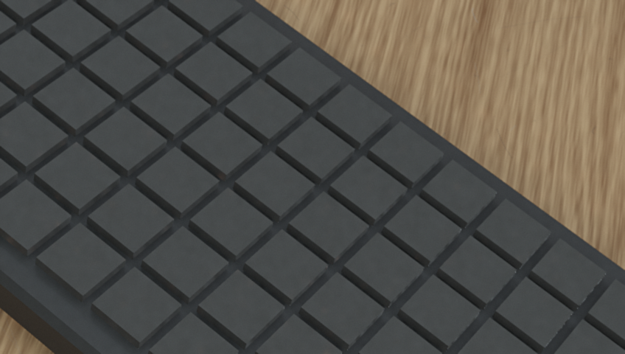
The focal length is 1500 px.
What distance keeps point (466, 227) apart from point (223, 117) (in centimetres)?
7.5

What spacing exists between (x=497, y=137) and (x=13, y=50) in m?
0.150

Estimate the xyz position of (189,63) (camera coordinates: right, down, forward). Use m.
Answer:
(-0.035, -0.033, 0.430)

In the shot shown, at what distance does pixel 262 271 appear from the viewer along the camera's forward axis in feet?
1.279

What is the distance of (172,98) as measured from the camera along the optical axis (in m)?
0.420

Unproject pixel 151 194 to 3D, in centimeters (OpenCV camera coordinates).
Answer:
(-4.3, 0.5, 40.0)

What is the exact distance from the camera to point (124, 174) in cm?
40.2

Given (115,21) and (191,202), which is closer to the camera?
(191,202)

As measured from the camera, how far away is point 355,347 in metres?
0.386

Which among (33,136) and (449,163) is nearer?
(33,136)

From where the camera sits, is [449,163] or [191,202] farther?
[449,163]

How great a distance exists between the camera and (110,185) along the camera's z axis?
396 mm

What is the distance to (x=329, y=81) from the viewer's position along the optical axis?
0.438 meters

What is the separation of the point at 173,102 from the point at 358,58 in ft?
0.251

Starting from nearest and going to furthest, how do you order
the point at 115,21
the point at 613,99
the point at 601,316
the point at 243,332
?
the point at 243,332 → the point at 601,316 → the point at 115,21 → the point at 613,99

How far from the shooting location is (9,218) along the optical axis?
0.382 meters

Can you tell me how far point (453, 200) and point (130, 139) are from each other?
0.301 ft

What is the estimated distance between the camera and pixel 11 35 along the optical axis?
0.425m

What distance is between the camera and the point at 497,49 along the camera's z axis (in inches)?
19.24

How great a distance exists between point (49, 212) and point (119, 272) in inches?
0.96

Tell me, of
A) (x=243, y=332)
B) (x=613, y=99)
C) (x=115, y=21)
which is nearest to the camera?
(x=243, y=332)

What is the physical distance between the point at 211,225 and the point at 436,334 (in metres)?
0.066

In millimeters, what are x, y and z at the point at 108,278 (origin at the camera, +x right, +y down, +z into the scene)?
(-52, 26, 381)
